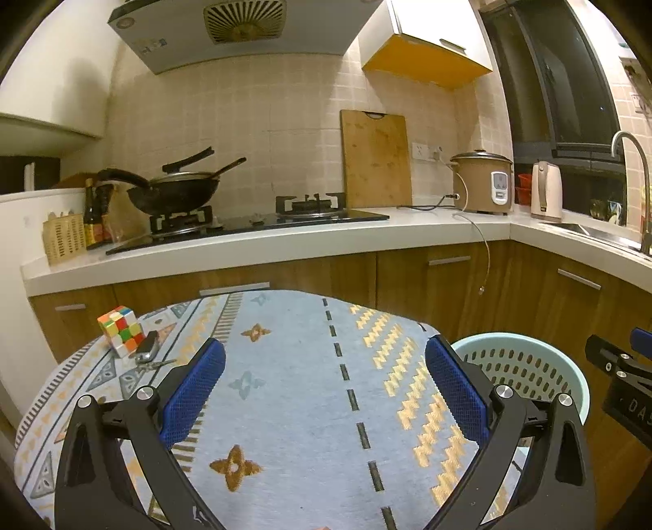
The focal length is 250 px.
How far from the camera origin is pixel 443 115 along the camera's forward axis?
40.53 inches

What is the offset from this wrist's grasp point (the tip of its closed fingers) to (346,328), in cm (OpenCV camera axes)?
(2.7, 4.1, 19.4)

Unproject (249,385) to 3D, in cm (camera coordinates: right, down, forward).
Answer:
(-8.0, 12.0, 23.4)

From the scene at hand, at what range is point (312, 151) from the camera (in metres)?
0.97

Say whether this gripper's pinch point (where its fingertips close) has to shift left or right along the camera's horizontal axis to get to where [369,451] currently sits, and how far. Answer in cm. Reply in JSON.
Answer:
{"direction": "right", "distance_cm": 3.3}

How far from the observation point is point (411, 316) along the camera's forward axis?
1.959 feet

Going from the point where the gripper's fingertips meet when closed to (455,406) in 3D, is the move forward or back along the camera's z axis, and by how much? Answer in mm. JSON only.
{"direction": "back", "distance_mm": 55}

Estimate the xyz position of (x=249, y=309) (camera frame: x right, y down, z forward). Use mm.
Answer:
(-125, 64, 394)

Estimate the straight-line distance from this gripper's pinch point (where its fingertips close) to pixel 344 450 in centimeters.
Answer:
10.6

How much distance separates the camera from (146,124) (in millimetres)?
754

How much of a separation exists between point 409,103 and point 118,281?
1.33 m

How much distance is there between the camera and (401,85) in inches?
37.34

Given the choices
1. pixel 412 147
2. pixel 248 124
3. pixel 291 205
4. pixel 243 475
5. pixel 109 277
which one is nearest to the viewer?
pixel 243 475

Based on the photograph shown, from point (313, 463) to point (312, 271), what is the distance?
1.259 ft

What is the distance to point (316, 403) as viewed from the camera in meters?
0.21

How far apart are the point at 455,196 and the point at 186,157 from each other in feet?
3.63

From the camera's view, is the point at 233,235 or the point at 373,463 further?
the point at 233,235

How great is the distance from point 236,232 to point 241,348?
0.989ft

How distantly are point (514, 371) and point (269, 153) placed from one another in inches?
42.04

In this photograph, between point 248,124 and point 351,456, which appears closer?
point 351,456

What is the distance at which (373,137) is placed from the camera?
3.223 ft

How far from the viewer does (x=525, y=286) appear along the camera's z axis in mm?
559

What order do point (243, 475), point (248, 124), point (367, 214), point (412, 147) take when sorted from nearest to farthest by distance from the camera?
point (243, 475) < point (367, 214) < point (248, 124) < point (412, 147)

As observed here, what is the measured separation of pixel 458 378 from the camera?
0.08 m

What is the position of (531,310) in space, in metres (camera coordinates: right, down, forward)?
(0.593, 0.115, 0.540)

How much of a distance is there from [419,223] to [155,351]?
555 millimetres

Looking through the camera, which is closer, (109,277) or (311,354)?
(311,354)
